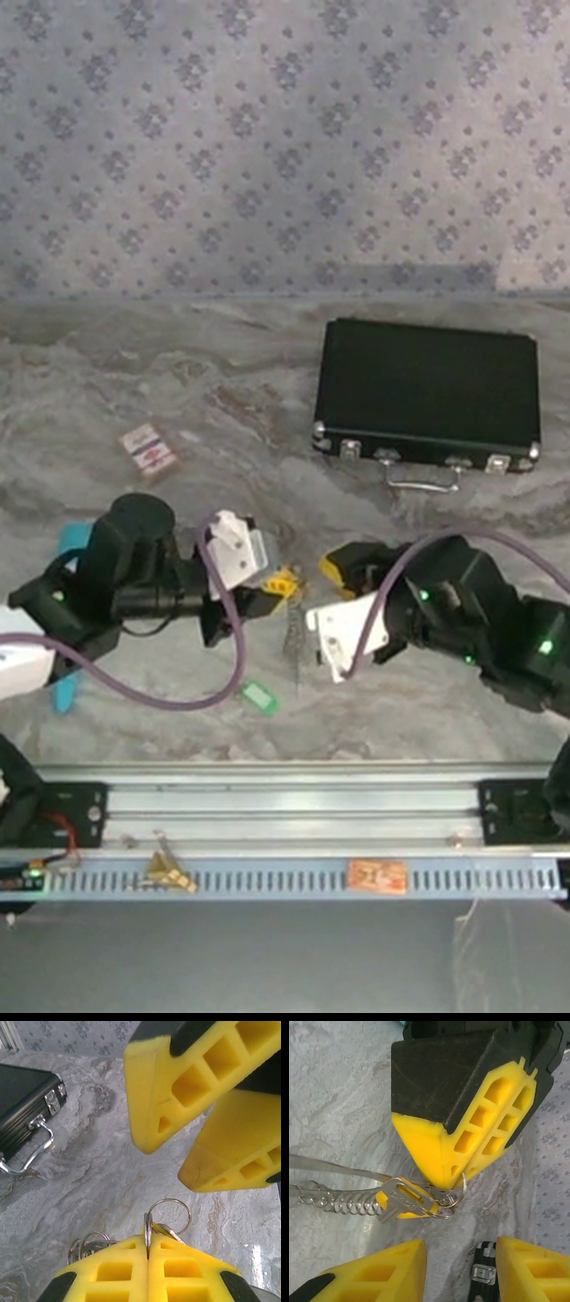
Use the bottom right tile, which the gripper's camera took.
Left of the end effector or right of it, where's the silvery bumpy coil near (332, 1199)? left
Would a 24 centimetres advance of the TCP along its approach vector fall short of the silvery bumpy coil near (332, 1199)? no
